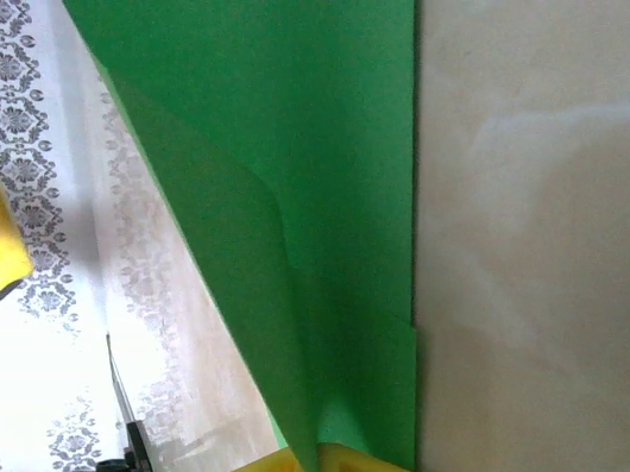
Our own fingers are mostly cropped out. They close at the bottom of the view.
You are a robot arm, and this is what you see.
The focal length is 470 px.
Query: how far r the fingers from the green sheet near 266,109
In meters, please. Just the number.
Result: 0.069
